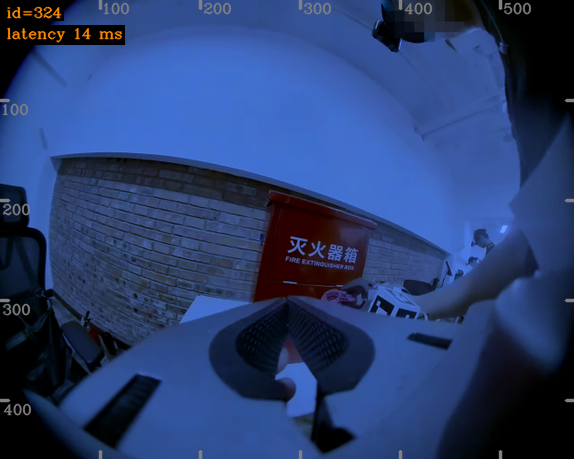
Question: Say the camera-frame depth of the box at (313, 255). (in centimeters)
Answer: About 35.1 cm

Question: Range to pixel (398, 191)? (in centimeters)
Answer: About 89.8 cm

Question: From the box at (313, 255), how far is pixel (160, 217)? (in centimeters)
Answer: About 80.9 cm

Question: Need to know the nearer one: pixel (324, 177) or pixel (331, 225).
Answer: Pixel (331, 225)

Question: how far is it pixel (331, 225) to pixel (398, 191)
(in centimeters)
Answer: About 101.1 cm

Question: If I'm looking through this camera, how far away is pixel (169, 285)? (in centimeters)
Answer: About 60.2 cm

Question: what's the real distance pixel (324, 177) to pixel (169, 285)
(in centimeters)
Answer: About 106.6 cm

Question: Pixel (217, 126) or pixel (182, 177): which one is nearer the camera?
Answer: Pixel (217, 126)

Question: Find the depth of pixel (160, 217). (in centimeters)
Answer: About 59.0 cm

